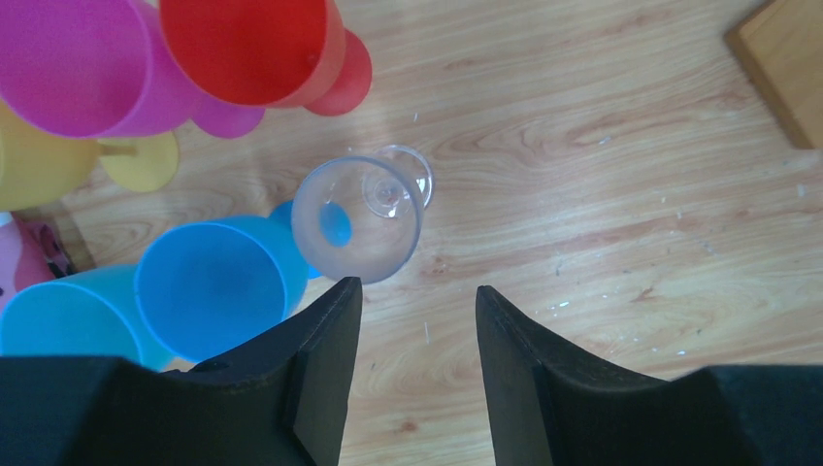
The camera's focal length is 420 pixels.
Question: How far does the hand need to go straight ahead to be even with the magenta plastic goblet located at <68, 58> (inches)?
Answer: 5.0 inches from the fingertips.

